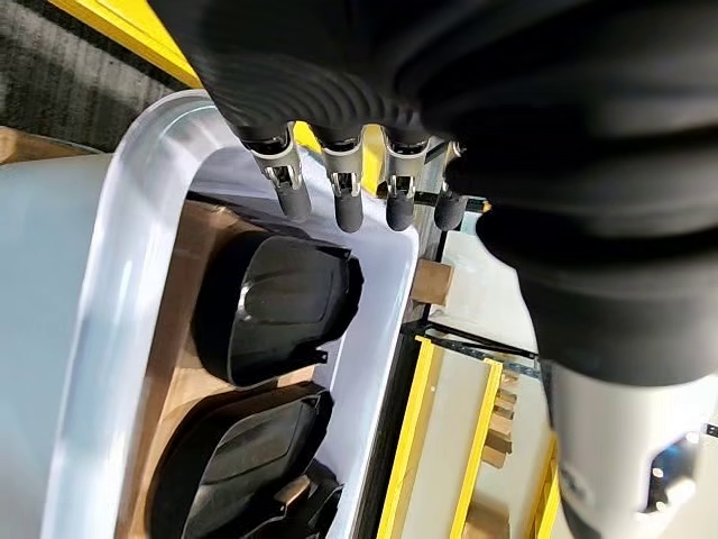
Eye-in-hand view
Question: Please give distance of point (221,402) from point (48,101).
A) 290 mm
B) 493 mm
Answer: B

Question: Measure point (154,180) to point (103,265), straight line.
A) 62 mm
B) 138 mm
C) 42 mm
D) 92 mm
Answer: C

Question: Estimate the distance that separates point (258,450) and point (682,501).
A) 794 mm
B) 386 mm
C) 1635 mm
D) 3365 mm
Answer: B

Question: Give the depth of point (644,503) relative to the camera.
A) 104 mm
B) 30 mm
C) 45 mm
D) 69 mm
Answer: D

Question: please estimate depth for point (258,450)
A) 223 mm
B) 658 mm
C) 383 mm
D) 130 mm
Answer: C

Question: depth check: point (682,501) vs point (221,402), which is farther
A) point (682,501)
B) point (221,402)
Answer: B

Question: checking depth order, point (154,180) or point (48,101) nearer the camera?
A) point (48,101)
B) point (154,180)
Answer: B

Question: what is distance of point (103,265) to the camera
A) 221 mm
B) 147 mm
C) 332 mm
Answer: B

